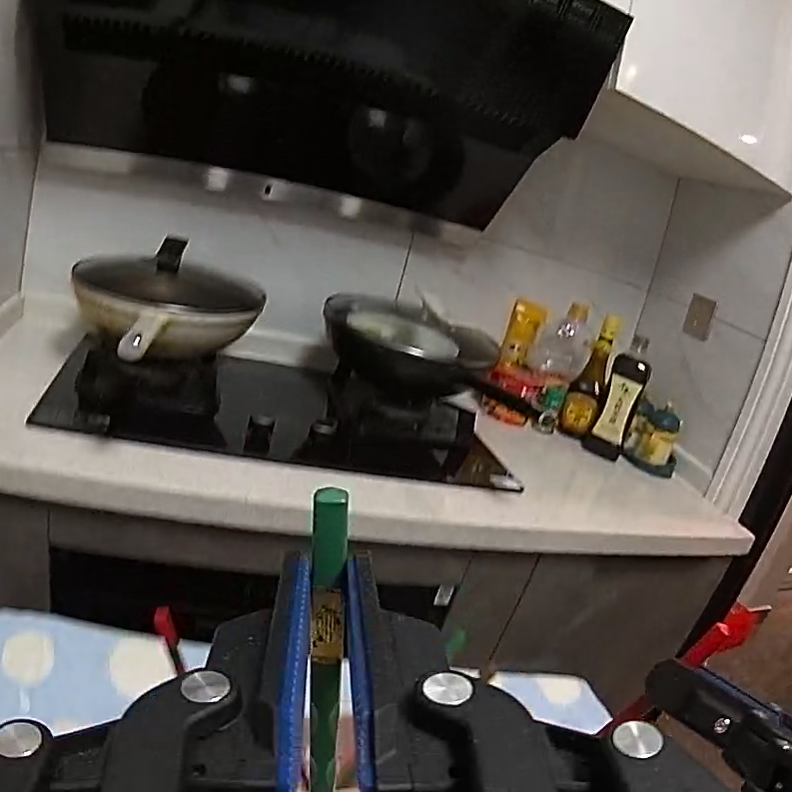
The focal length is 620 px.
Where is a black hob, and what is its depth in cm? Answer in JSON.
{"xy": [212, 393], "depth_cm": 98.4}
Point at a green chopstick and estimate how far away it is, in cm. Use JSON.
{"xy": [328, 545], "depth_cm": 11.1}
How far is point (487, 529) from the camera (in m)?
0.825
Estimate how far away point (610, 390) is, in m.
1.160
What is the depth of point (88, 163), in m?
1.067
